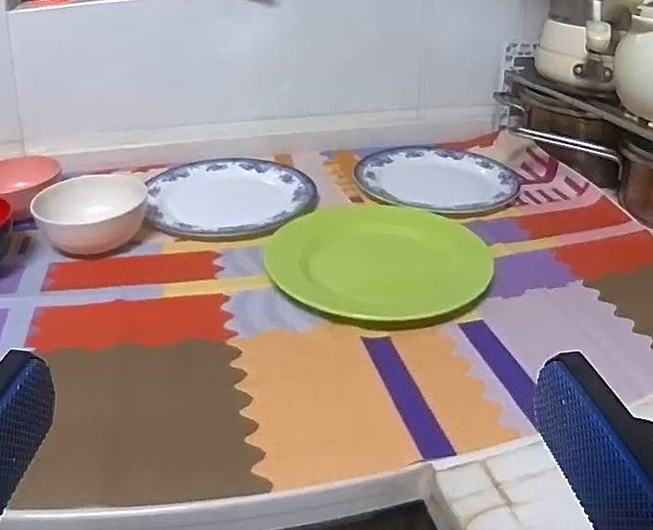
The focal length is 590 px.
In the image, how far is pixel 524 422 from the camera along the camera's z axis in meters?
0.39

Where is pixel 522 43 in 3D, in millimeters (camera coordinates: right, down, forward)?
(304, -328, 817)

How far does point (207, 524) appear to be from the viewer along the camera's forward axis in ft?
1.09

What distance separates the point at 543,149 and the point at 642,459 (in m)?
0.76

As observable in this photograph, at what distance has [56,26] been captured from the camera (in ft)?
2.17

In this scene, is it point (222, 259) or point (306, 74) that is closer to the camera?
point (222, 259)

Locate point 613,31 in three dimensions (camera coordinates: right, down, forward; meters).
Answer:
(0.366, -0.280, 0.635)

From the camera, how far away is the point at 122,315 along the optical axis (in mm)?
492

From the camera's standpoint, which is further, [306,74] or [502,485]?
[306,74]

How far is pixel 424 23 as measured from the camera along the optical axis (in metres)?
0.79

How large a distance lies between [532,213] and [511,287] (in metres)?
0.18

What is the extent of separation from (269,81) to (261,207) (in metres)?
0.21

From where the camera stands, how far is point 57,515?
30.7 centimetres

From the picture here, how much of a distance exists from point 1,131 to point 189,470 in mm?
593

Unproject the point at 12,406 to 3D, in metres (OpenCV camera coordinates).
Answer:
(-0.053, 0.026, 0.090)

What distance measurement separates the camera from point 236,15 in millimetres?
720

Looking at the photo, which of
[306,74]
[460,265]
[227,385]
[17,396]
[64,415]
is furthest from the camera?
[306,74]

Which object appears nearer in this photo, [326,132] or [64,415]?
[64,415]

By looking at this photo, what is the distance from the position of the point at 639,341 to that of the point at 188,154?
604mm

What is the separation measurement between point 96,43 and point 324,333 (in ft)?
1.63

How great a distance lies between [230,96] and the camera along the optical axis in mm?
774

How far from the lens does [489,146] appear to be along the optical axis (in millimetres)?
857

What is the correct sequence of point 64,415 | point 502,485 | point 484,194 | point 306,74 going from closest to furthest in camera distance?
point 502,485
point 64,415
point 484,194
point 306,74
